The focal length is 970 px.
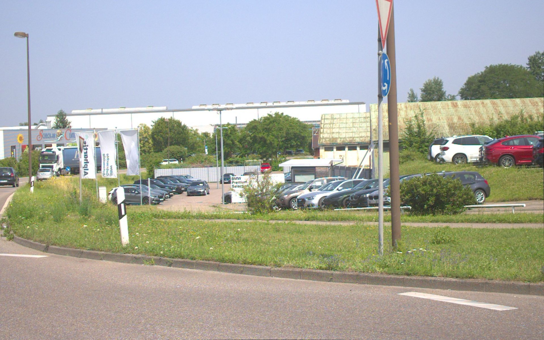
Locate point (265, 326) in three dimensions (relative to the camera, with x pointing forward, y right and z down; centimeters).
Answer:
(891, -4, 146)

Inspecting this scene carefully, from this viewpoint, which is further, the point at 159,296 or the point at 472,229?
the point at 472,229

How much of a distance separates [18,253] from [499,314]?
10288 millimetres

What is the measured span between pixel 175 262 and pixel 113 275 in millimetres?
1134

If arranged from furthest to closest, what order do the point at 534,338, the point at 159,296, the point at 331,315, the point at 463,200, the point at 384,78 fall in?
the point at 463,200 → the point at 384,78 → the point at 159,296 → the point at 331,315 → the point at 534,338

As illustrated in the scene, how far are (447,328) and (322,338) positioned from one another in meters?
1.12

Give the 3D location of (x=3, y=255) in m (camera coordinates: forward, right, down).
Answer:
(16.50, -4.53, 1.51)

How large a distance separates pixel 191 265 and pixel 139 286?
1.89 meters

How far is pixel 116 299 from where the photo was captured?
1098cm

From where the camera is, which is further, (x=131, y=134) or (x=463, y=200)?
(x=131, y=134)

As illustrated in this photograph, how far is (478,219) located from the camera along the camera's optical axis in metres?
25.1

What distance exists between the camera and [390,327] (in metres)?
8.59

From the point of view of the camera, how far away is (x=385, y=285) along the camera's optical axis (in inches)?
448

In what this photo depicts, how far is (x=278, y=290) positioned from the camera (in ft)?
37.2

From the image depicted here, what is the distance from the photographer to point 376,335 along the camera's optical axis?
27.1 ft

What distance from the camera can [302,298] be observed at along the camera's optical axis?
34.4ft

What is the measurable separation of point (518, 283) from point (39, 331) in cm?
514

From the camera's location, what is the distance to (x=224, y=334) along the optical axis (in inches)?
334

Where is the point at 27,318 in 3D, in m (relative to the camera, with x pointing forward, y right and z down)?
(9.66, -2.42, 1.50)

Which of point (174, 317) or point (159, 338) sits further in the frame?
point (174, 317)

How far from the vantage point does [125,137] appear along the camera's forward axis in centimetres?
7364

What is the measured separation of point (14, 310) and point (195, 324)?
7.85ft

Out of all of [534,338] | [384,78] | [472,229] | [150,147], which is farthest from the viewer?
[150,147]
